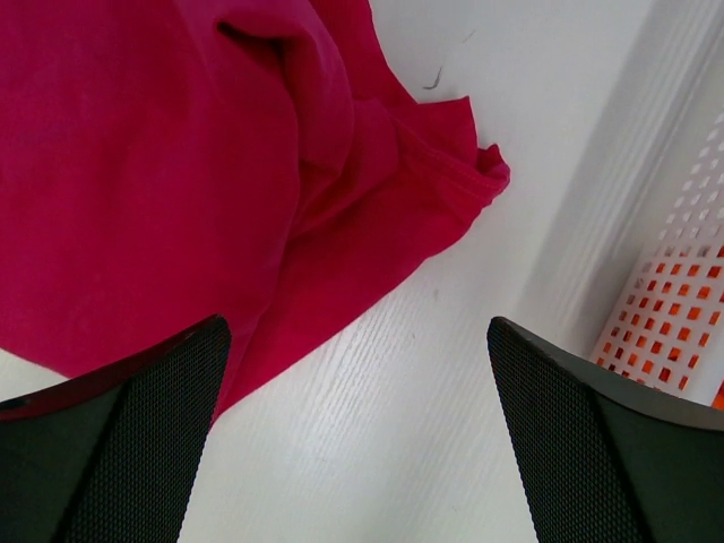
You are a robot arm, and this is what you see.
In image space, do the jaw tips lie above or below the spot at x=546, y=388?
In the photo, the jaw tips are above the spot at x=546, y=388.
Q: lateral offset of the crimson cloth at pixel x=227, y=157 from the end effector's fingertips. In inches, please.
Roughly 2.2 inches left for the crimson cloth at pixel x=227, y=157.
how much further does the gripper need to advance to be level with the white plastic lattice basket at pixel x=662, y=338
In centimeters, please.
3.1 centimeters ahead.
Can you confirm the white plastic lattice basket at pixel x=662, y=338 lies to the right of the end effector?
yes
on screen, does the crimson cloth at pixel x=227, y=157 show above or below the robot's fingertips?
The crimson cloth at pixel x=227, y=157 appears above the robot's fingertips in the picture.
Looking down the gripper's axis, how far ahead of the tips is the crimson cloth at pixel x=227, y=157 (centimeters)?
The crimson cloth at pixel x=227, y=157: 7.9 centimeters.
